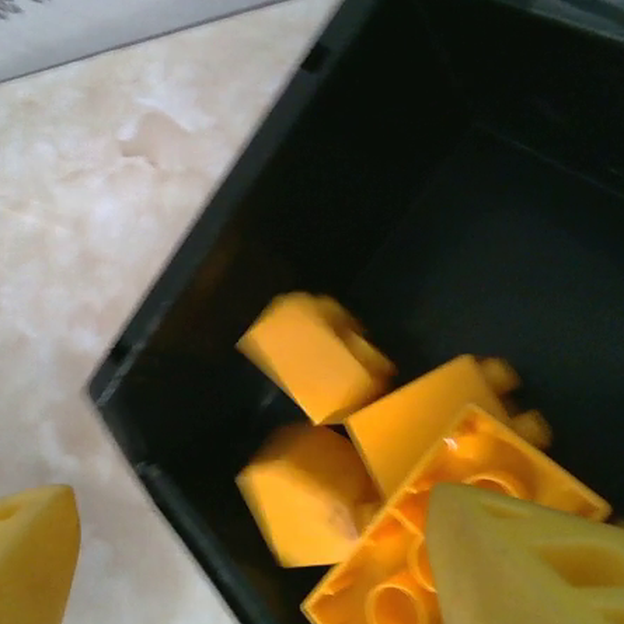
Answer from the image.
For the fingertips to meet the black bin at 471,164, what sideways, vertical and forward/back shift is required? I need it in inches. right: 2.9 inches; up: 1.4 inches; forward: 4.5 inches
